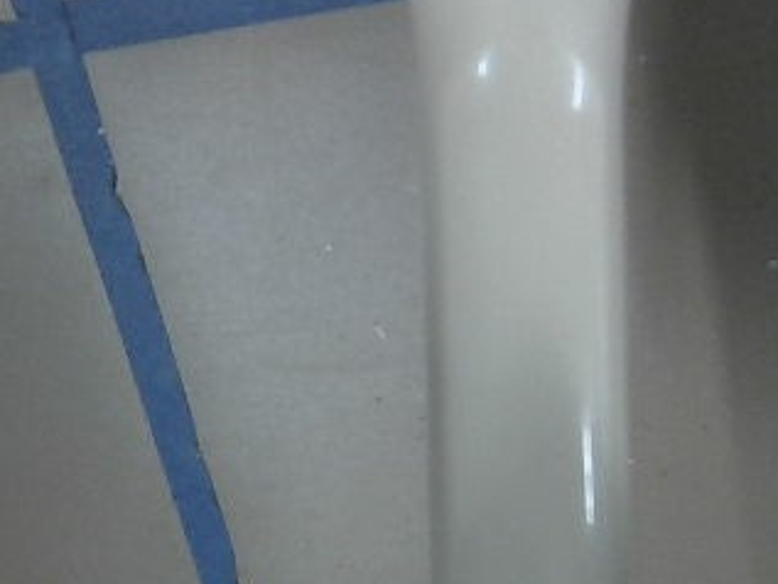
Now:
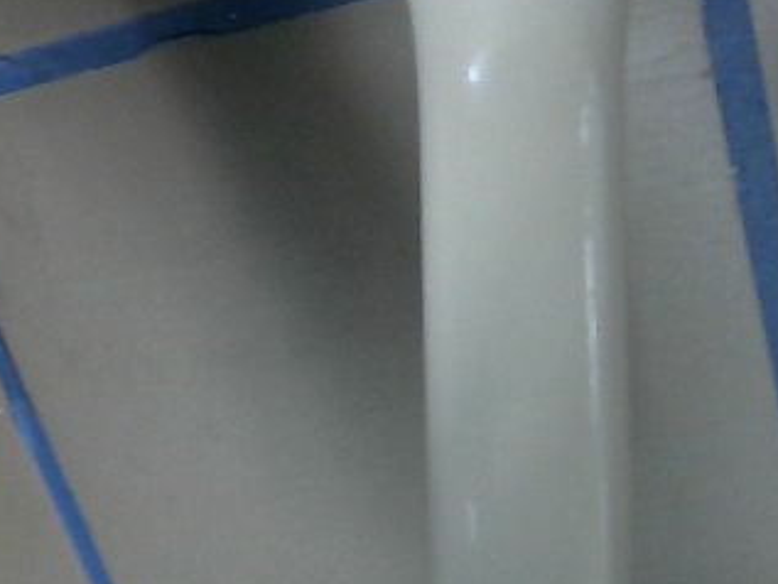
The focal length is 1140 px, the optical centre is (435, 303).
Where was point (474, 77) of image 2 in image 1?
moved
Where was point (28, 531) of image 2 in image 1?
out of view
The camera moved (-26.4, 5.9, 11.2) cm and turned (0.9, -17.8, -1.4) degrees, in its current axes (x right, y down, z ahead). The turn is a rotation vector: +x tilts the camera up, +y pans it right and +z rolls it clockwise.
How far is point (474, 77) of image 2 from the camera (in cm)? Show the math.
Same point in image 1: it moved, so can't triangulate
Estimated depth: about 12.2 cm
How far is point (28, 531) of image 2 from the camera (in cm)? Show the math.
Same point in image 1: out of view, so can't triangulate
Estimated depth: about 39.0 cm
